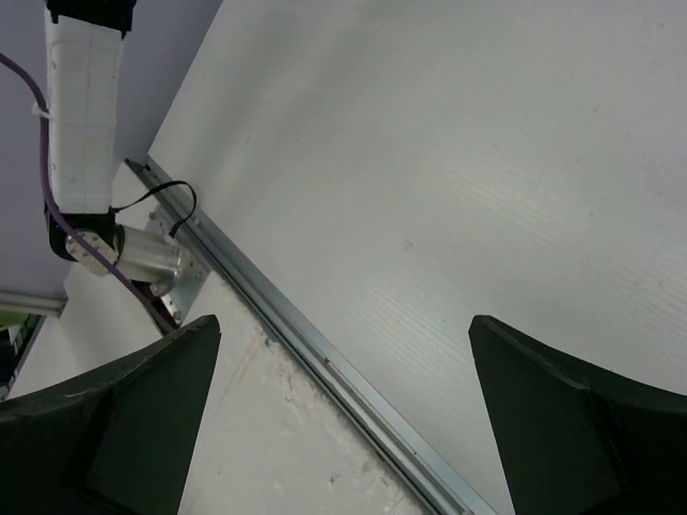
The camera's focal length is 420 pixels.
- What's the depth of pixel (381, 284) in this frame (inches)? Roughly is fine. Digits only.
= 15
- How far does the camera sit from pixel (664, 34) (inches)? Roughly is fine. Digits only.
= 11
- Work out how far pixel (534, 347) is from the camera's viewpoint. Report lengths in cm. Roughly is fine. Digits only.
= 11
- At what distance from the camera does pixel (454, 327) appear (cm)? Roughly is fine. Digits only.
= 32
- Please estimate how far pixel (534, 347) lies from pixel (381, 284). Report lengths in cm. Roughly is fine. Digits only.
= 26
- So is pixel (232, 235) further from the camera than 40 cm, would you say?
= yes
